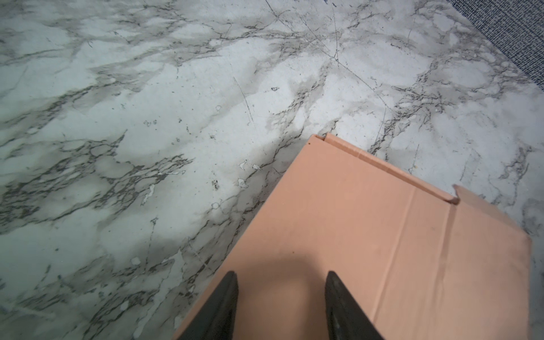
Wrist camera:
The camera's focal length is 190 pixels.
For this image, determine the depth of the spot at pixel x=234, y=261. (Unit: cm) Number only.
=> 10.0
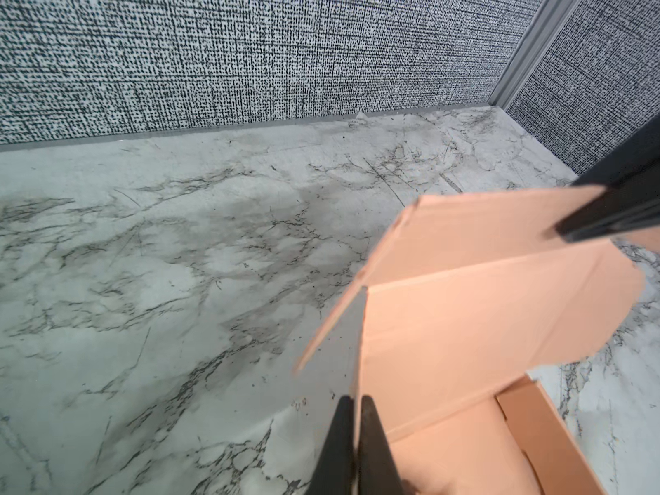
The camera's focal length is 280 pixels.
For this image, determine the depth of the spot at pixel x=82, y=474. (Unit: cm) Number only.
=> 14.8
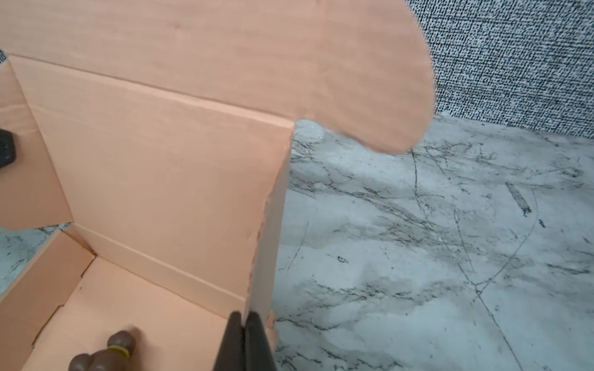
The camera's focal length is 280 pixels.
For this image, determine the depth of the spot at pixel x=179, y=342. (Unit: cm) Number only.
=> 18.5
